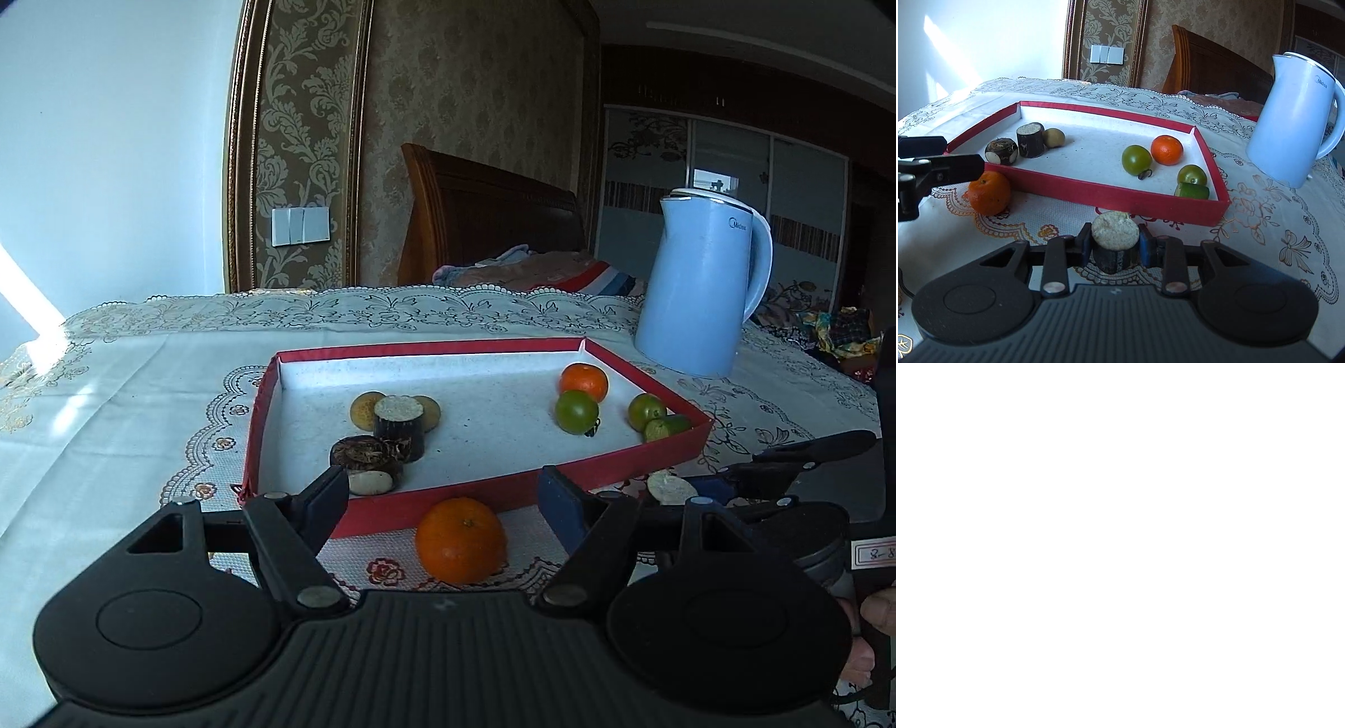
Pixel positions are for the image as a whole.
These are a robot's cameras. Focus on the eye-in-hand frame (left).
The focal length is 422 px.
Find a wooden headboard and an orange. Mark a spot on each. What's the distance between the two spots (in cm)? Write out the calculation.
Wooden headboard: at (492, 220), depth ≈ 157.6 cm
Orange: at (460, 540), depth ≈ 17.5 cm
Offset in the image plane ≈ 70.6 cm
Depth offset = 157.6 - 17.5 = 140.1 cm
Total distance = sqrt(offset in the image plane^2 + depth offset^2) = sqrt(70.6^2 + 140.1^2) = 156.9 cm
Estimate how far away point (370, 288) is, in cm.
66.6
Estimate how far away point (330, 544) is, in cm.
19.9
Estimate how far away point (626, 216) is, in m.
3.315
